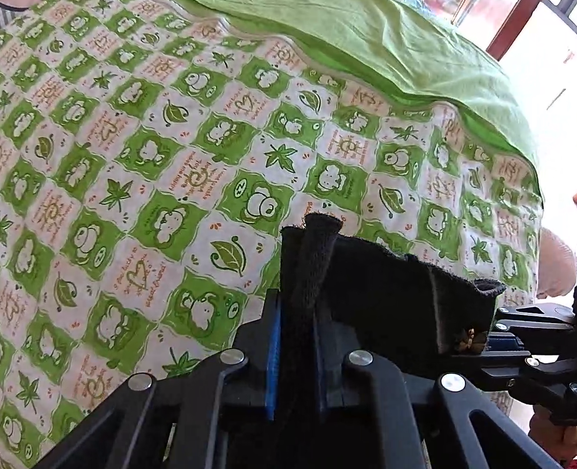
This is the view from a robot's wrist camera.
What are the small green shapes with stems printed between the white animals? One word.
Leaves

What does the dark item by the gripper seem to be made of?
It seems to be made of soft black fabric.

Say whether the spot @ (380, 298) is located less than 5.9 cm from the camera that shot this. Yes or no?
No

Now find how far point (162, 81) is from the plain green sheet @ (327, 14). Report lengths in centimeters.
25.1 cm

Estimate depth: the plain green sheet @ (327, 14). Report lengths in centimeters.
32.6 cm

Checking: how far is point (288, 128) from the spot @ (380, 298) in centimeters?
16.7 cm

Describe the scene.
A black gripper reaches over a surface covered with a green and pale pink patterned cloth, with a dark piece of fabric at its jaws. The cloth is printed with white cartoon animals and leaves, and plain green fabric lies along the top edge. Part of a person's hand is visible at the lower right.

